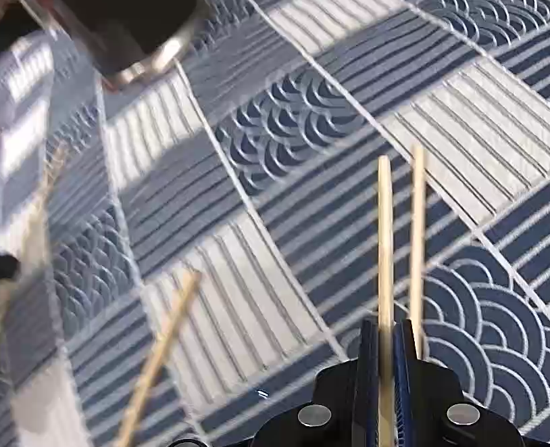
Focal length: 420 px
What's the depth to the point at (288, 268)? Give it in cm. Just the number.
18.1
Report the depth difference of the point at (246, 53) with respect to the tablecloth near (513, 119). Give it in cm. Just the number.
9.8
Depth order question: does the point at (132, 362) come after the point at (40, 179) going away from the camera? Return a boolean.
false
